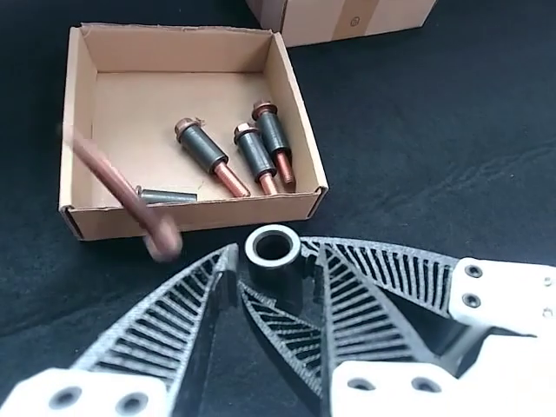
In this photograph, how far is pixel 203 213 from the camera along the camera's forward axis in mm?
222

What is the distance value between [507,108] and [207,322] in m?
0.326

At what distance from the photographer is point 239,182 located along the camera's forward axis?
0.247m

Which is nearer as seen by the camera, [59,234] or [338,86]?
[59,234]

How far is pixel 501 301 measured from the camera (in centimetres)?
10.7

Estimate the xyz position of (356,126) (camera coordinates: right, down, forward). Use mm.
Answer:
(63, -55, 287)

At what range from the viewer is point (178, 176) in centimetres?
25.3

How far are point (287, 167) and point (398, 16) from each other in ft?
0.647

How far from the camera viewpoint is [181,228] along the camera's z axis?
0.230m

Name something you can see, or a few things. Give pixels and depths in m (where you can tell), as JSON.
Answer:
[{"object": "open brown cardboard box", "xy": [195, 220], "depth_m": 0.227}, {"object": "long copper-coloured bolt", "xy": [122, 186]}, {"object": "dark hollow metal sleeve", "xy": [274, 248]}]

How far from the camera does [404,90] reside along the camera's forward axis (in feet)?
1.020

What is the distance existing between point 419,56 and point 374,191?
0.143 meters

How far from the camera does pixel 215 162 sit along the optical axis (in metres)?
0.246

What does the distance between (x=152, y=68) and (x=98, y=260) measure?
149mm

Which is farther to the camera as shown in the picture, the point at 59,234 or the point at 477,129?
the point at 477,129

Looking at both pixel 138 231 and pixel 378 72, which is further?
pixel 378 72

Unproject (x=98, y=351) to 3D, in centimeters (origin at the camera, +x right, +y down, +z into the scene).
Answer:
(-3.6, 3.2, 8.4)

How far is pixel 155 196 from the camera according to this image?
0.232 meters
